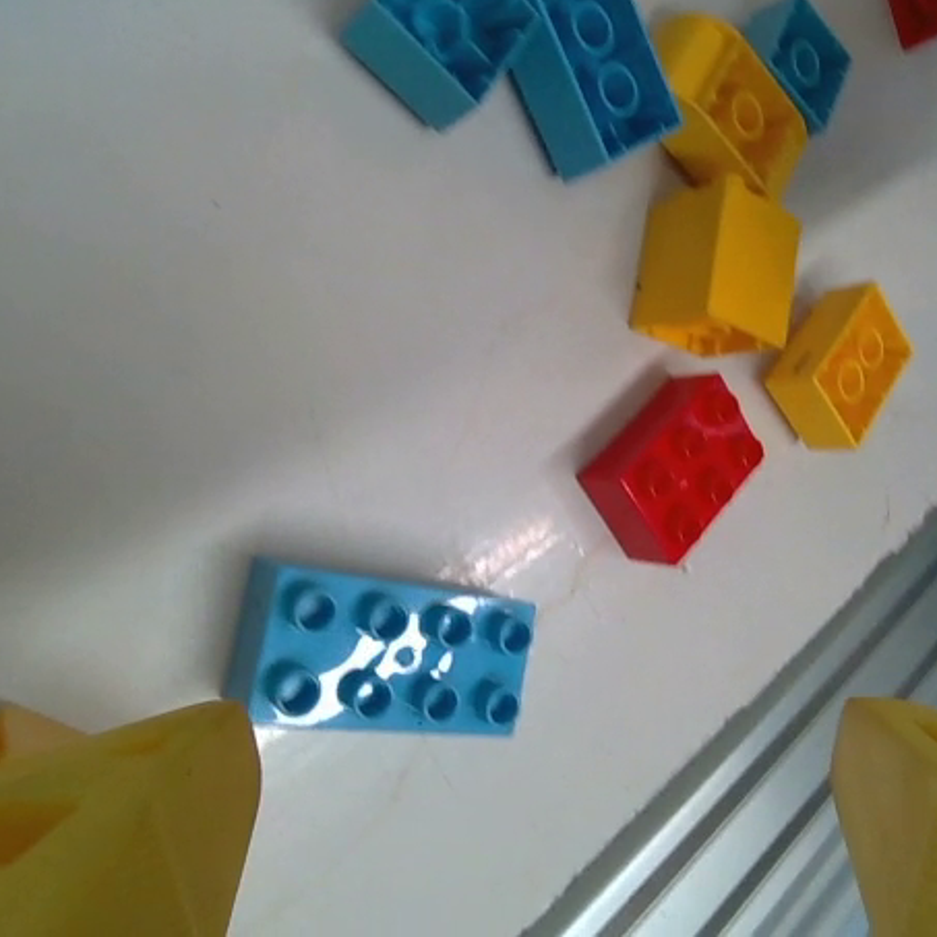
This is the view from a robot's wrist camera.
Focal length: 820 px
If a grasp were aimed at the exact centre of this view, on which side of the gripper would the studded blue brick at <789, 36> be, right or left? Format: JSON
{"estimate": "right"}

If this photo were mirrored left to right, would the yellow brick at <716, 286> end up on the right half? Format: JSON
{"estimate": "no"}

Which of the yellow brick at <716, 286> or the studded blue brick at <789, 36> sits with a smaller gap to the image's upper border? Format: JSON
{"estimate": "the studded blue brick"}

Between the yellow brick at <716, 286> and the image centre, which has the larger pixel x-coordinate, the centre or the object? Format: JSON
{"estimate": "the object"}

